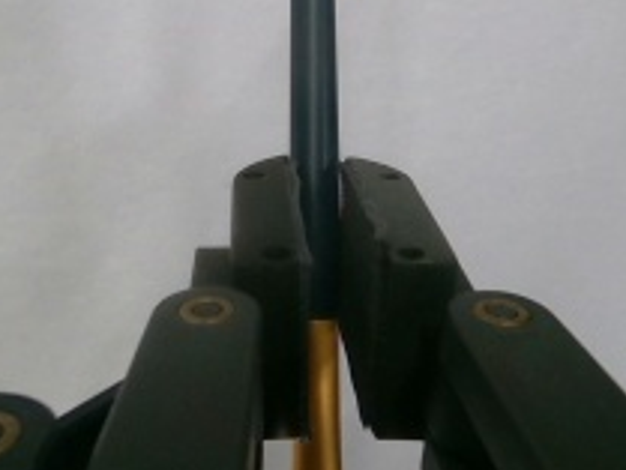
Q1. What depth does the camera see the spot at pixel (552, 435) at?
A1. The spot at pixel (552, 435) sits about 61 mm away.

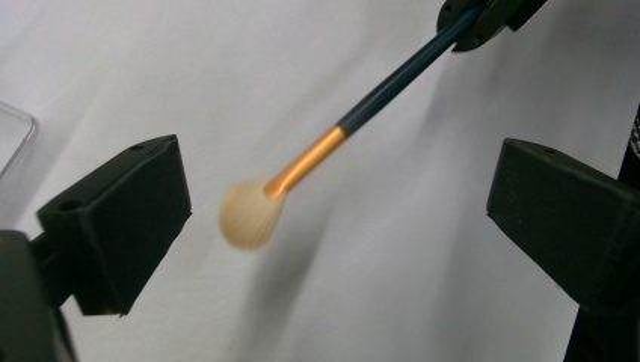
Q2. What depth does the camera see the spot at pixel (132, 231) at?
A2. The spot at pixel (132, 231) sits about 70 mm away.

